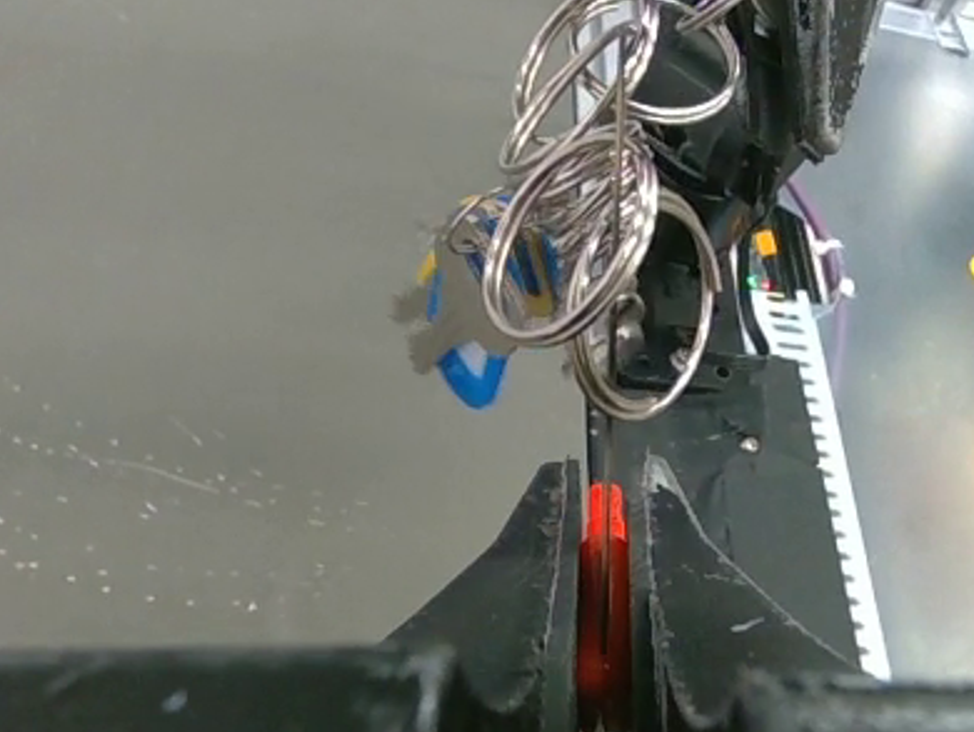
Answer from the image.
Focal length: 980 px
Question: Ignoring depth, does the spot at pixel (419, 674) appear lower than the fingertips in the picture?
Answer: yes

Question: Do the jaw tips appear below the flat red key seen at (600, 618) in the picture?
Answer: no

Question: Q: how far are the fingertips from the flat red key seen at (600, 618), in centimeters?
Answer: 5.7 centimeters

